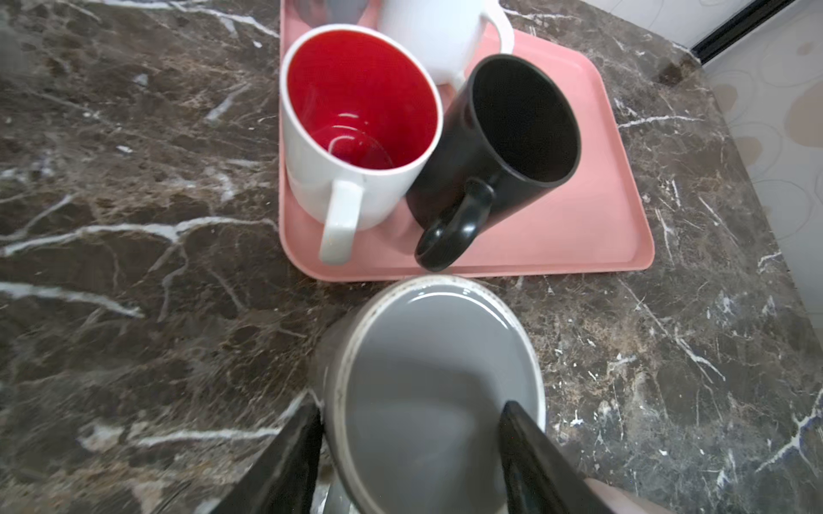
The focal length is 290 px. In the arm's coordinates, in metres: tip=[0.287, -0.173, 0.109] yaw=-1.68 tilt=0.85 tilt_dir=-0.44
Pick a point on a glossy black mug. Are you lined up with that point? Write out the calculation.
Glossy black mug: at (512, 147)
Going straight down, the gripper lands at: (405, 423)
Gap right in the image ≈ 0.104 m
Gap up in the image ≈ 0.161 m
Image right, in the arm's axes = (cos(yaw), sin(yaw)) = (cos(-1.68), sin(-1.68)) = (-0.109, -0.994)
Image up, in the arm's axes = (-sin(yaw), cos(yaw)) = (0.994, -0.109)
Move = gap right × image right + gap up × image up = 0.104 × (-0.109, -0.994) + 0.161 × (0.994, -0.109) = (0.149, -0.121) m
Target = tip + move = (0.287, -0.173) + (0.149, -0.121) = (0.436, -0.294) m
Length of the move = √(0.149² + (-0.121)²) = 0.192 m
Lined up (within 0.02 m)? 0.192 ≥ 0.02, so no
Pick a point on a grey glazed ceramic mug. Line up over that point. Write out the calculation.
Grey glazed ceramic mug: at (427, 351)
Going straight down, the gripper lands at: (405, 423)
Gap right in the image ≈ 0.005 m
Gap up in the image ≈ 0.021 m
Image right, in the arm's axes = (cos(yaw), sin(yaw)) = (cos(-1.68), sin(-1.68)) = (-0.109, -0.994)
Image up, in the arm's axes = (-sin(yaw), cos(yaw)) = (0.994, -0.109)
Move = gap right × image right + gap up × image up = 0.005 × (-0.109, -0.994) + 0.021 × (0.994, -0.109) = (0.020, -0.007) m
Target = tip + move = (0.287, -0.173) + (0.020, -0.007) = (0.307, -0.180) m
Length of the move = √(0.020² + (-0.007)²) = 0.021 m
Lined up before moving (within 0.02 m)? 0.021 ≥ 0.02, so no
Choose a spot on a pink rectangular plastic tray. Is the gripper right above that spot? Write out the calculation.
Pink rectangular plastic tray: at (579, 248)
Going straight down, the gripper lands at: (405, 423)
Gap right in the image ≈ 0.223 m
Gap up in the image ≈ 0.118 m
Image right, in the arm's axes = (cos(yaw), sin(yaw)) = (cos(-1.68), sin(-1.68)) = (-0.109, -0.994)
Image up, in the arm's axes = (-sin(yaw), cos(yaw)) = (0.994, -0.109)
Move = gap right × image right + gap up × image up = 0.223 × (-0.109, -0.994) + 0.118 × (0.994, -0.109) = (0.093, -0.235) m
Target = tip + move = (0.287, -0.173) + (0.093, -0.235) = (0.380, -0.408) m
Length of the move = √(0.093² + (-0.235)²) = 0.253 m
Lined up (within 0.02 m)? 0.253 ≥ 0.02, so no
